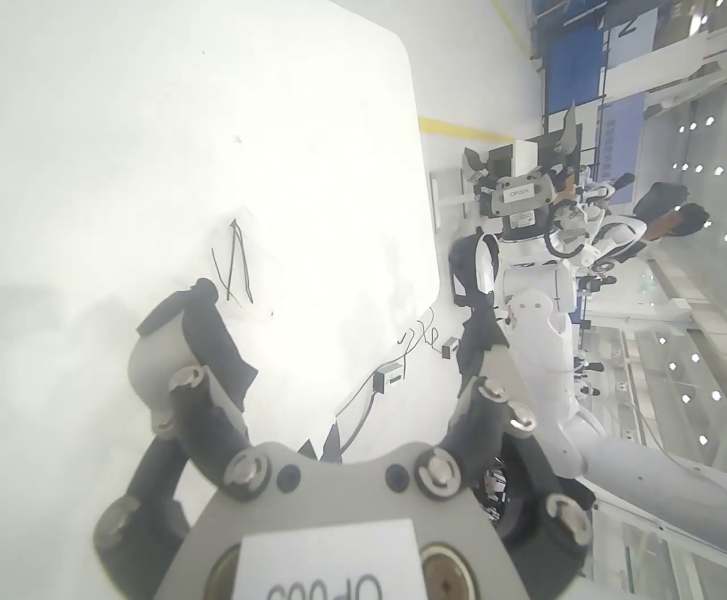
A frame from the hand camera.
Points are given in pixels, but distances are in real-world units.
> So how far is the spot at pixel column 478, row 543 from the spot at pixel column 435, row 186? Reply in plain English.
Measured point to point, the spot at pixel column 478, row 543 and the spot at pixel column 435, row 186 are 244.2 centimeters apart.
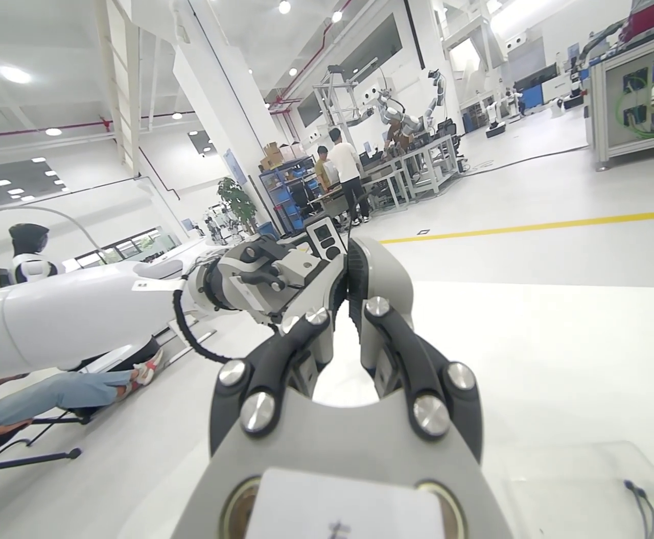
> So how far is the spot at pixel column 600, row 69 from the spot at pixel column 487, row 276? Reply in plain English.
Measured point to point, the spot at pixel column 600, row 69 and the spot at pixel column 487, row 276 are 212.8 centimeters apart.
